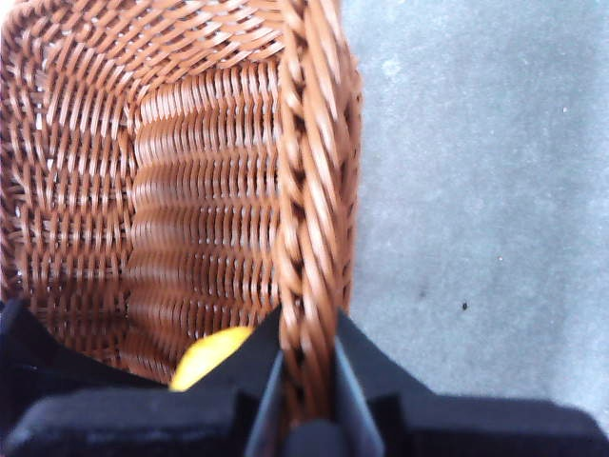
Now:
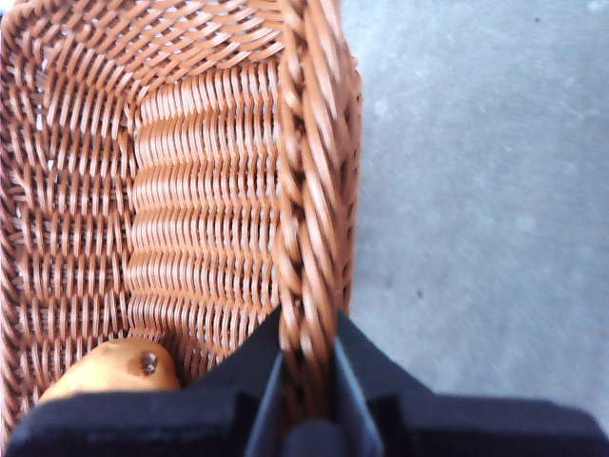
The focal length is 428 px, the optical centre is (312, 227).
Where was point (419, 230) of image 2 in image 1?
[456, 222]
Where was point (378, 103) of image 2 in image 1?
[388, 63]
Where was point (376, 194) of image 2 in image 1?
[395, 179]
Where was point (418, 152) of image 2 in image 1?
[446, 122]
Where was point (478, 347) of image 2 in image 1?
[550, 373]
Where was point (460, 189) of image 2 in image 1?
[506, 167]
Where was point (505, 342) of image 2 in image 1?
[587, 366]
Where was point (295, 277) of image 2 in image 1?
moved
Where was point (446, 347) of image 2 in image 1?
[507, 374]
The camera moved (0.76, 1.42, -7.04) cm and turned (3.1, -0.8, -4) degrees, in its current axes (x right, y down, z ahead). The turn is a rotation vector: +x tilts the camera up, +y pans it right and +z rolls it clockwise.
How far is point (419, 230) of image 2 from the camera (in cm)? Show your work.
Match in image 1: (456, 222)
Lens distortion: small
Corrected for the turn = (456, 222) rotated by (-3.1, 0.8, 4) degrees = (462, 256)
Parallax in x = 462 - 419 = 43 px
Pixels from centre = 462 - 312 = 150 px
Depth = (focal length * move right - pixels from centre * move ahead) / parallax = (428 * 0.76 - 150 * (-7.04)) / 43 = (325.28 - (-1056)) / 43 = 1381.28 / 43 = 32.1 cm
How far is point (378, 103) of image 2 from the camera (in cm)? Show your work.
Match in image 1: (388, 63)
Lens distortion: small
Corrected for the turn = (388, 63) rotated by (-3.1, 0.8, 4) degrees = (403, 94)
Parallax in x = 403 - 378 = 25 px
Pixels from centre = 403 - 312 = 91 px
Depth = (focal length * move right - pixels from centre * move ahead) / parallax = (428 * 0.76 - 91 * (-7.04)) / 25 = (325.28 - (-640.64)) / 25 = 965.92 / 25 = 38.6 cm
